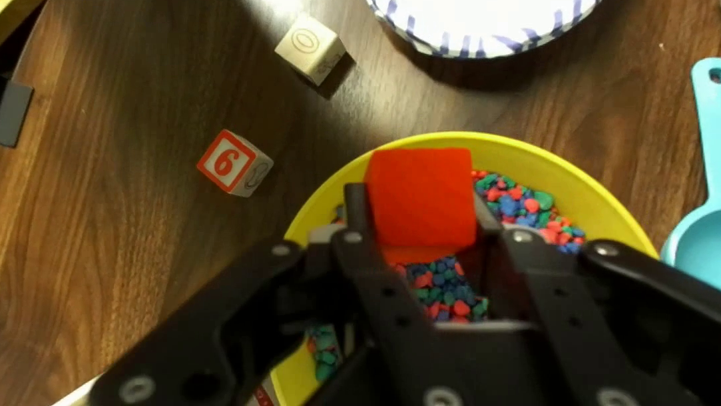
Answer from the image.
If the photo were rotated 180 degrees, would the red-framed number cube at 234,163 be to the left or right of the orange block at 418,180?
right
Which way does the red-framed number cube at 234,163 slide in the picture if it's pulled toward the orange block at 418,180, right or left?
right
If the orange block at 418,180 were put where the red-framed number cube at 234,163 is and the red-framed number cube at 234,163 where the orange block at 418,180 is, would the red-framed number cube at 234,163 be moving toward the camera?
yes
